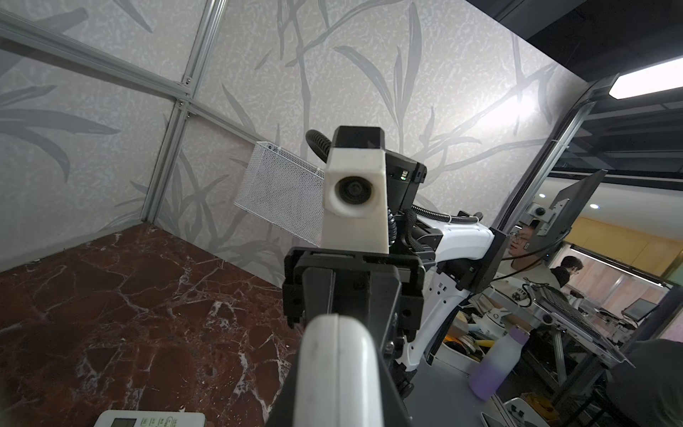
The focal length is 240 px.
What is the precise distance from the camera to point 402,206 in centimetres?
25.4

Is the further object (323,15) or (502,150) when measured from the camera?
(502,150)

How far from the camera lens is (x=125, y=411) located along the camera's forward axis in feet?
1.093

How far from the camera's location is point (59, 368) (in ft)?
1.153

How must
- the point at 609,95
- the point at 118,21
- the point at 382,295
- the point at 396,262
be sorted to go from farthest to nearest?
the point at 609,95 → the point at 118,21 → the point at 396,262 → the point at 382,295

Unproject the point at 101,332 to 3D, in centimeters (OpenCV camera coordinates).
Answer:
(-41.6, 19.5, 41.6)

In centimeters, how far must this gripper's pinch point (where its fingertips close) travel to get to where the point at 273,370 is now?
51.8

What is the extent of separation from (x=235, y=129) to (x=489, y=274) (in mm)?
719

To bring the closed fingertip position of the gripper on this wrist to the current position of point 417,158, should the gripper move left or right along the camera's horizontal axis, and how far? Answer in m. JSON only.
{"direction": "right", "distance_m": 0.239}

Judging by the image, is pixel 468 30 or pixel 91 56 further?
pixel 468 30

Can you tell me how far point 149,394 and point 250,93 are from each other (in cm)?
68.6

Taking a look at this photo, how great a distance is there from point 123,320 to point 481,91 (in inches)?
39.33

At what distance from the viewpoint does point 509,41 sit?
26.17 inches

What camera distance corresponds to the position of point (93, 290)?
1.551ft

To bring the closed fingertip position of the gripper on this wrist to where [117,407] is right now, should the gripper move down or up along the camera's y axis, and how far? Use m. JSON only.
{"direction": "down", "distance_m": 0.213}

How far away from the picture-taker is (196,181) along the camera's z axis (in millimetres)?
766

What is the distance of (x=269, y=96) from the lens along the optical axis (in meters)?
0.713

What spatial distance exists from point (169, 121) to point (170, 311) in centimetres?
50.2

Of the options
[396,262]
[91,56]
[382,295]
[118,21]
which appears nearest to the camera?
[382,295]

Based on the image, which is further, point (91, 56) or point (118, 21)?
point (118, 21)

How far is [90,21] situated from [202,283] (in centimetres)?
53.9

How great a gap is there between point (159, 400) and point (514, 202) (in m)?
0.965

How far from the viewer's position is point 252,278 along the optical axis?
0.743 m

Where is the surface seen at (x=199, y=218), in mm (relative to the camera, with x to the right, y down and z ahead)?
(-466, 18, 790)

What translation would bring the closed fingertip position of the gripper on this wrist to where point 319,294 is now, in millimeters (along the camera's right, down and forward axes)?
(-11, -6, 48)

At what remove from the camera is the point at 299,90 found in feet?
2.324

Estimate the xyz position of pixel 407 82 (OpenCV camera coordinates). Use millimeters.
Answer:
(197, -355, 696)
